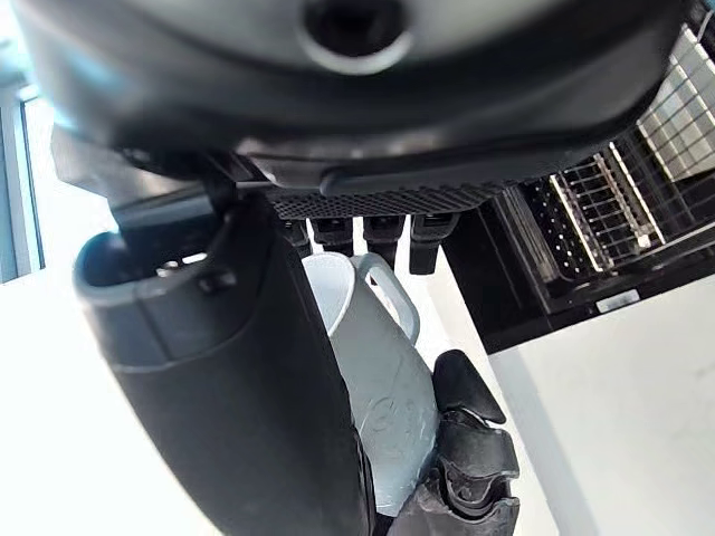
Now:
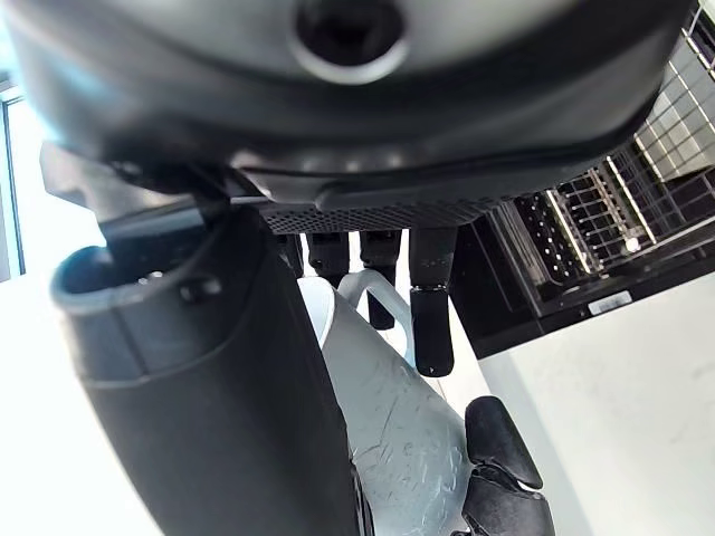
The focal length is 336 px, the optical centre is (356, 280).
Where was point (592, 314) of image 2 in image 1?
[600, 312]
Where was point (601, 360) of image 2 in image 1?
[607, 357]
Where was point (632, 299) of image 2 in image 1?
[640, 298]
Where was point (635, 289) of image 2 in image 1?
[642, 288]
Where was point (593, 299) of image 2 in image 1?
[602, 298]
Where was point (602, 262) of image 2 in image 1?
[612, 260]
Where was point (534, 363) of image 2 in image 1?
[542, 360]
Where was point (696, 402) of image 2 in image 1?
[700, 399]
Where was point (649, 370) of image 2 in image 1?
[655, 367]
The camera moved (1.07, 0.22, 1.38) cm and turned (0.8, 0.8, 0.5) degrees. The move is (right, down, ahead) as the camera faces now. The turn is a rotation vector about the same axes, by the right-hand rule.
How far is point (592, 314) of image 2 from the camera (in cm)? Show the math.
Same point in image 1: (600, 312)
Lens distortion: small
With the camera's turn undone = (600, 312) rotated by (-0.8, -0.8, -0.5) degrees = (594, 314)
Shift in x = 594 - 592 = 2 px, too small to triangulate
Estimated depth ≈ 42.9 cm
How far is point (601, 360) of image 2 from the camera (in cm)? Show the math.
Same point in image 1: (607, 357)
Lens distortion: small
With the camera's turn undone = (607, 357) rotated by (-0.8, -0.8, -0.5) degrees = (601, 359)
Shift in y = 359 - 360 = -1 px, too small to triangulate
Estimated depth ≈ 41.6 cm
